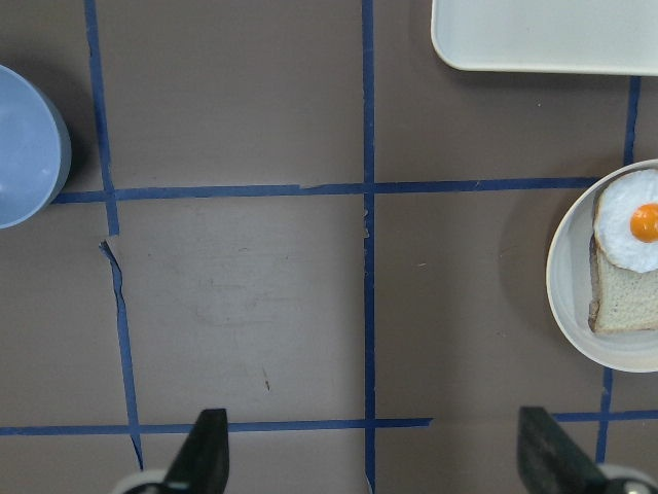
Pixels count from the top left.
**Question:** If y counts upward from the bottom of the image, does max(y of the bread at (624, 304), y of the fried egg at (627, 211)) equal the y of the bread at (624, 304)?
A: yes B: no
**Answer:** B: no

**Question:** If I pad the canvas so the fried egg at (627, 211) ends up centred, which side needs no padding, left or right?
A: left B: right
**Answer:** A: left

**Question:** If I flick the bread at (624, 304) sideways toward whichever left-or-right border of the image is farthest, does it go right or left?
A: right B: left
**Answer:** B: left

